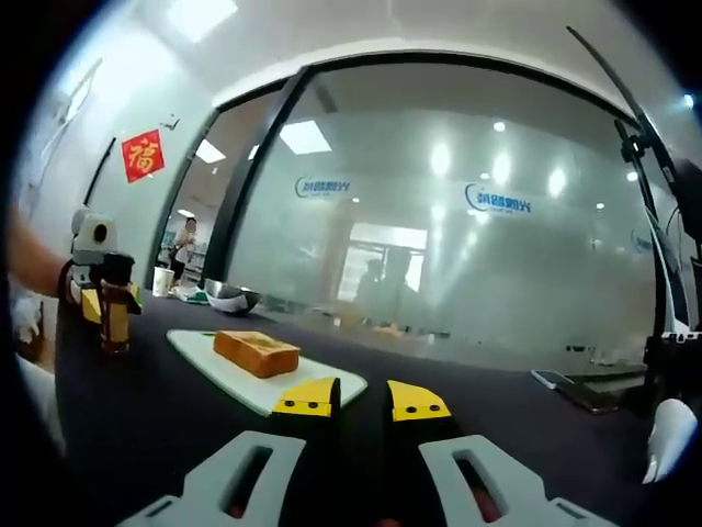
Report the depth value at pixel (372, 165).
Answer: roughly 82.7 centimetres
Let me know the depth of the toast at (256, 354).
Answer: roughly 24.7 centimetres
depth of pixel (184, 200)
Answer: roughly 135.1 centimetres
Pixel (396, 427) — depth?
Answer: roughly 6.7 centimetres
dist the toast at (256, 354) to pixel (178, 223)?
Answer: roughly 173.7 centimetres
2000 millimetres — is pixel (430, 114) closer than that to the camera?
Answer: yes
